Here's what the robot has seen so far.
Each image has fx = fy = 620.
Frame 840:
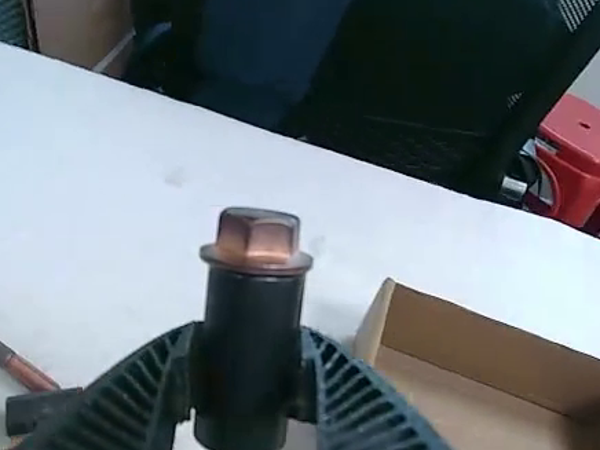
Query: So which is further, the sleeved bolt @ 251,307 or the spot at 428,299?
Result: It would be the spot at 428,299.
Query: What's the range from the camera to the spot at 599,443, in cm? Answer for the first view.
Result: Roughly 33.1cm from the viewpoint.
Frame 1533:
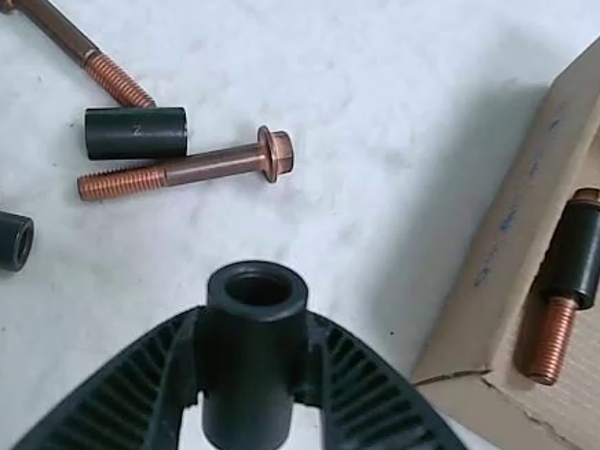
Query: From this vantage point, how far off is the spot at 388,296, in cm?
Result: I'd estimate 21.6cm.
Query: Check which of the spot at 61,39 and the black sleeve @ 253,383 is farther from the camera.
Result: The spot at 61,39.
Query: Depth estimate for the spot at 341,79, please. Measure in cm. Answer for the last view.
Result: Somewhere near 24.1cm.
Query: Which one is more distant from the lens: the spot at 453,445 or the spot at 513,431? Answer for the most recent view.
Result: The spot at 513,431 sits farther back.
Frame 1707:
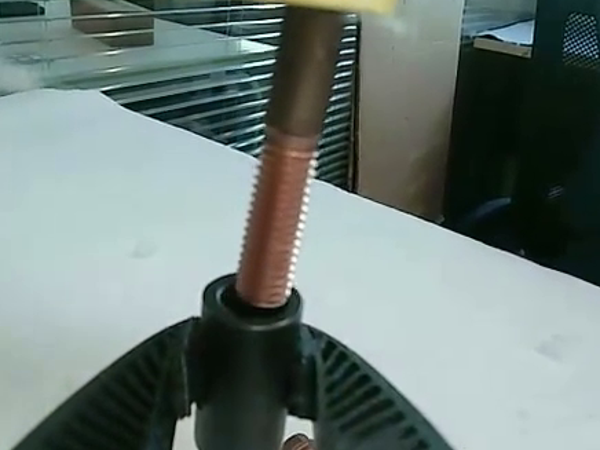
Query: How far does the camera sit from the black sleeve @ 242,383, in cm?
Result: Its depth is about 12.0cm.
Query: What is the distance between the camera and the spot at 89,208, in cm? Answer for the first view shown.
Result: About 38.0cm from the camera.
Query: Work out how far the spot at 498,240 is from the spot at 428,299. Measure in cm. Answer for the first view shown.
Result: Close to 14.9cm.
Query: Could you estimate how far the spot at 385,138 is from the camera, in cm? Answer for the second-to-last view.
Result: It's roughly 23.7cm from the lens.
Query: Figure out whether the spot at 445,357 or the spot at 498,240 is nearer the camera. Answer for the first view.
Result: the spot at 445,357
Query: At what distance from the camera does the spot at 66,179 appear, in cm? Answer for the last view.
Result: The depth is 52.2cm.
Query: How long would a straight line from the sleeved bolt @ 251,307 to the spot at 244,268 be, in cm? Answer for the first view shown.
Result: The distance is about 0.8cm.
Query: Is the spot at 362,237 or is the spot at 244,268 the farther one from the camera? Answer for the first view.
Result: The spot at 362,237 is further away.
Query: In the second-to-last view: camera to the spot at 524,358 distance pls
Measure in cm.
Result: 21.6cm, roughly.
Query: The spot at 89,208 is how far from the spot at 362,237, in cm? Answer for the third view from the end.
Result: Somewhere around 17.7cm.
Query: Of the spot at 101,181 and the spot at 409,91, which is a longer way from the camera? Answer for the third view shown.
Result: I'd go with the spot at 409,91.
